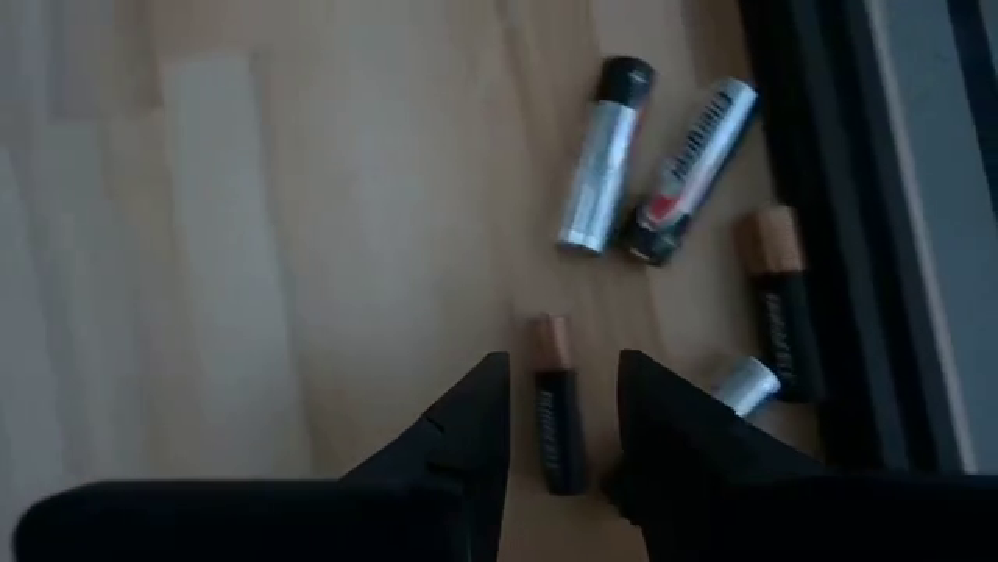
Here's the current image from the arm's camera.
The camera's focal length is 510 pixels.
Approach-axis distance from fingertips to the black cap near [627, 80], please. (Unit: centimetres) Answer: 3.6 cm
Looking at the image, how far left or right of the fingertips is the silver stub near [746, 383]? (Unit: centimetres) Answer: Right 4.9 cm
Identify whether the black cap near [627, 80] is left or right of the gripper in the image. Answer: Right
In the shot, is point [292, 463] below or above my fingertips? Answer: Below
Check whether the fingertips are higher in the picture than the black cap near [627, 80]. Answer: No
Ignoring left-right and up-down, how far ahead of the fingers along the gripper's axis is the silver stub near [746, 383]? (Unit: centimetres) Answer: 1.1 cm
